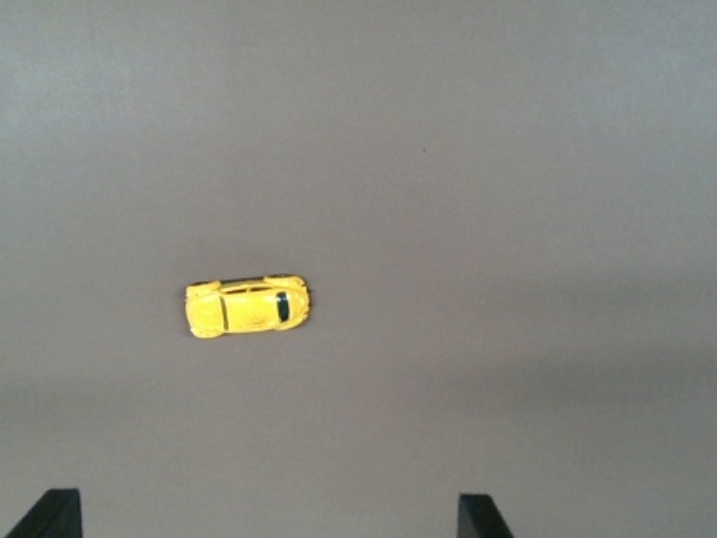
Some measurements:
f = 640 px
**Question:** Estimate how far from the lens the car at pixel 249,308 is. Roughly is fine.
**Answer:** I'd say 53 cm.

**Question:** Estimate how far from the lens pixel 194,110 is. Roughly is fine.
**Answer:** I'd say 53 cm.

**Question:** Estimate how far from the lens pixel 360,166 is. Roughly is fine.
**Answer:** I'd say 54 cm.

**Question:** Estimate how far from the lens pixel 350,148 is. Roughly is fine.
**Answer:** I'd say 54 cm.

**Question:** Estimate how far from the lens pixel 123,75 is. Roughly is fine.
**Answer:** I'd say 52 cm.

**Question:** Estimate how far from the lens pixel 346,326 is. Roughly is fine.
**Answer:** I'd say 57 cm.

